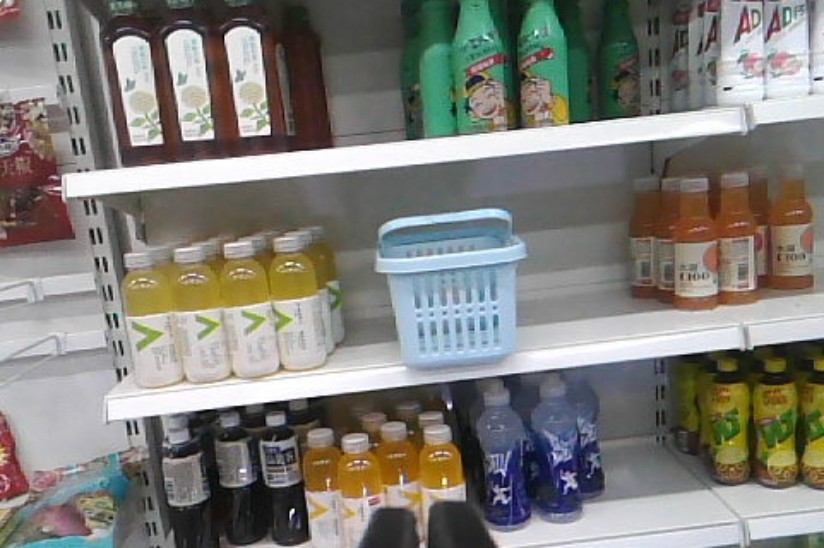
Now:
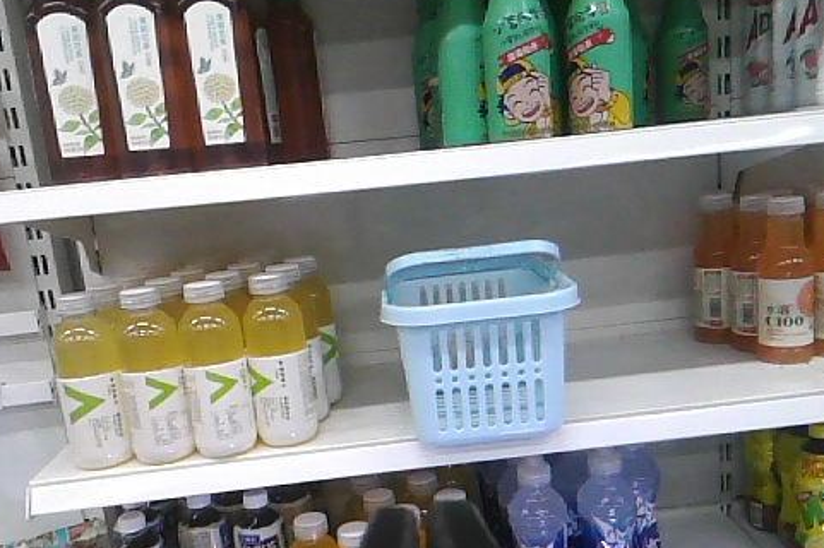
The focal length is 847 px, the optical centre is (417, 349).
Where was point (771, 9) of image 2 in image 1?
[687, 28]
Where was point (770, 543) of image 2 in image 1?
[691, 462]
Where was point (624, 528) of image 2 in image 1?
[567, 439]
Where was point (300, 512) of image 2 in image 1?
[312, 428]
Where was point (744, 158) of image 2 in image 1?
[666, 147]
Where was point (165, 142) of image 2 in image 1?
[210, 135]
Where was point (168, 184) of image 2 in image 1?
[213, 166]
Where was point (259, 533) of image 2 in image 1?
[279, 445]
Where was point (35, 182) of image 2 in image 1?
[92, 167]
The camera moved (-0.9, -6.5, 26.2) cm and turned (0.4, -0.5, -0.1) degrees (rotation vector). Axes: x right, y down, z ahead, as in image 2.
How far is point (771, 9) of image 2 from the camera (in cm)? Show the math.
Match in image 1: (687, 28)
Lens distortion: small
With the camera's turn undone = (687, 28) rotated by (-0.4, 0.5, 0.1) degrees = (695, 34)
Parallax in x = 695 - 771 = -76 px
Pixels from centre = 695 - 417 = 278 px
Depth = (focal length × move right - pixels from centre × move ahead) / parallax = (847 × (-0.9) - 278 × 26.2) / (-76) = (-762.3 - 7283.6) / (-76) = -8045.9 / (-76) = 105.9 cm
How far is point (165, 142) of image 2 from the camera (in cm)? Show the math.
Match in image 1: (210, 135)
Lens distortion: small
With the camera's turn undone = (210, 135) rotated by (-0.4, 0.5, 0.1) degrees = (219, 141)
Parallax in x = 219 - 165 = 54 px
Pixels from centre = 219 - 417 = -198 px
Depth = (focal length × move right - pixels from centre × move ahead) / parallax = (847 × (-0.9) - (-198) × 26.2) / 54 = (-762.3 - (-5187.6)) / 54 = 4425.3 / 54 = 82.0 cm
